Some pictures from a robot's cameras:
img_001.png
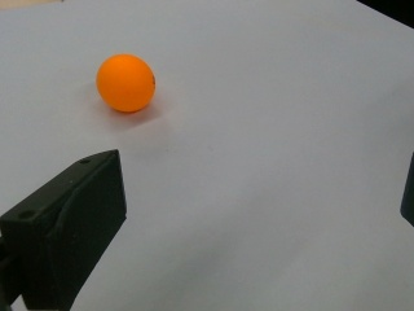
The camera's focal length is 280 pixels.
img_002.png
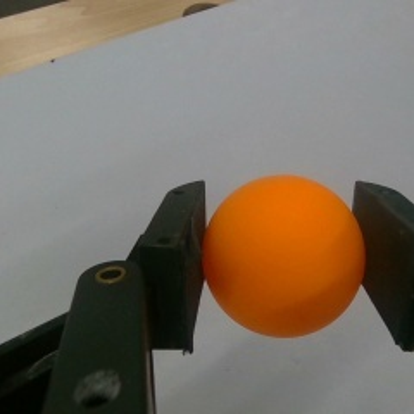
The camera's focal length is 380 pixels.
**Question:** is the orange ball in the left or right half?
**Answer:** right

